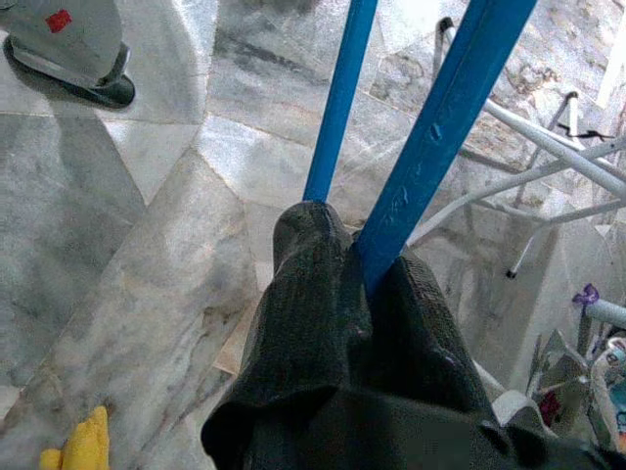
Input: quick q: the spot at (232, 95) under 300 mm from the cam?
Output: no
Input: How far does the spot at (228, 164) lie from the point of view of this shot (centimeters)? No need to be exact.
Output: 80 cm
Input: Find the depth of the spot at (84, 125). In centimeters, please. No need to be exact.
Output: 69 cm
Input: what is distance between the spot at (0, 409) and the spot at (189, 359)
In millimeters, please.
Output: 362 mm
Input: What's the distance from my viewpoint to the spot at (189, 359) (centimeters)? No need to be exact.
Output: 88 cm
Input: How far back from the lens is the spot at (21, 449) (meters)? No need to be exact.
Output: 0.79 m
